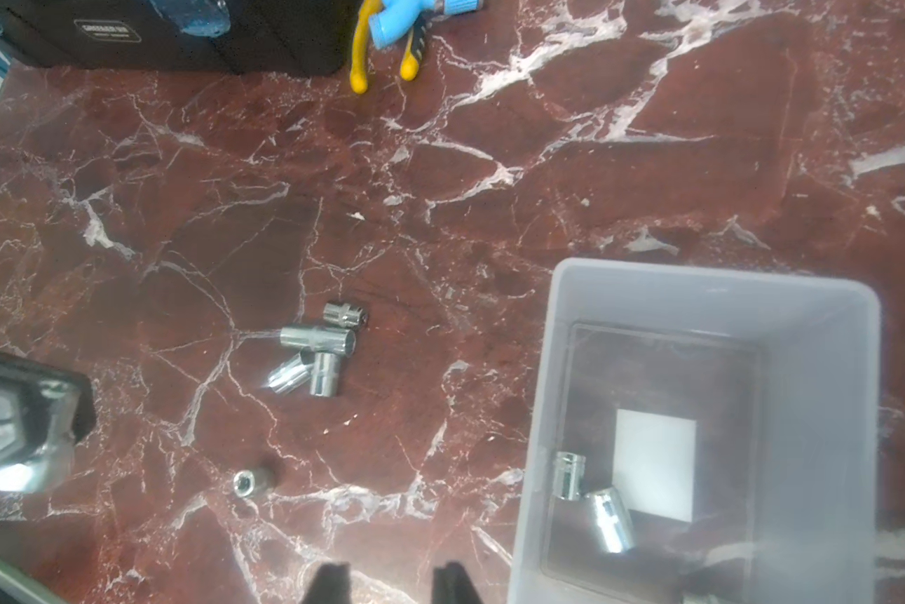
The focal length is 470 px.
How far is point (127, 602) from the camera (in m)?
0.321
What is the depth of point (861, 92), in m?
0.246
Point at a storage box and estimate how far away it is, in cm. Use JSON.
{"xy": [742, 353], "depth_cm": 23.6}
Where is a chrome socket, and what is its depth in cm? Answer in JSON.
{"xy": [322, 339], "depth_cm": 29.9}
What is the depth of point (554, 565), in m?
0.242
